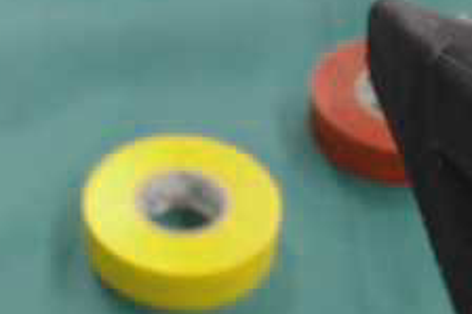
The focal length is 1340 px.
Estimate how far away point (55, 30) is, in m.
0.626
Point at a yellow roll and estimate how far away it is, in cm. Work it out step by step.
Position in the image: (180, 207)
Edge pixels: (85, 223), (279, 223)
Size in pixels = 279 - 85 = 194 px
True size: about 7.3 cm
Depth = focal length * true size / size in pixels = 1340 * 7.3 / 194 = 50.4 cm
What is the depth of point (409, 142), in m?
0.154
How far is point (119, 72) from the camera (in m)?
0.602
